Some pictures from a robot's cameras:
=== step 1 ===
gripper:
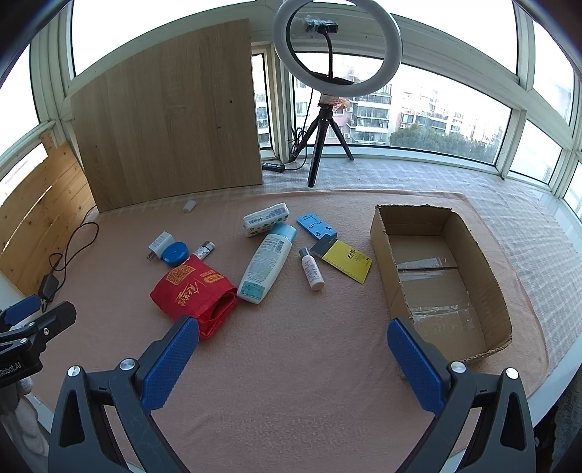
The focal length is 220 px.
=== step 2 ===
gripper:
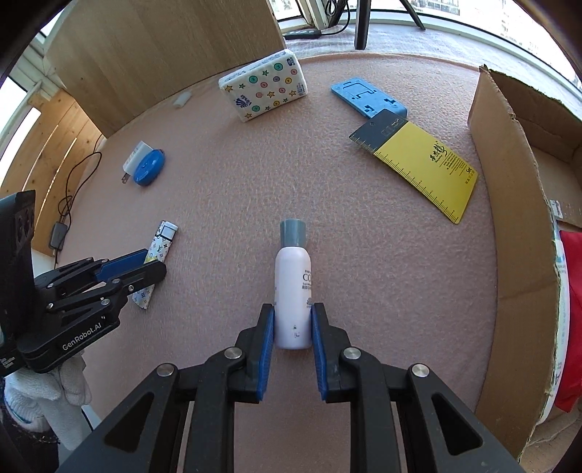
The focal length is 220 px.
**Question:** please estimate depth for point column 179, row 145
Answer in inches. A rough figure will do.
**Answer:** Around 9 inches.

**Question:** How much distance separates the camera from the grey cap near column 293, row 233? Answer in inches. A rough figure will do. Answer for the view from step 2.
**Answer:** Around 5 inches.

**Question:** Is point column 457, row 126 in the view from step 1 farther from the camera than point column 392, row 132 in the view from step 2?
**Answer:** Yes.

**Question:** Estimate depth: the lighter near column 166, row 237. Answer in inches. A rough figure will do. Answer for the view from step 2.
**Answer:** Around 7 inches.

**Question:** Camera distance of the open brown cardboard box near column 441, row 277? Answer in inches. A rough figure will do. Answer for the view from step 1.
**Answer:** Around 12 inches.

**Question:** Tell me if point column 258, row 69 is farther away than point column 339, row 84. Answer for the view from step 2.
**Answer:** No.

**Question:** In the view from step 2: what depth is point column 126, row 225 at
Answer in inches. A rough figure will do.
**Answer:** Around 9 inches.

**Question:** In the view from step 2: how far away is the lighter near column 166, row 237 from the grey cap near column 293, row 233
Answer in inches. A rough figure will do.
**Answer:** Around 5 inches.

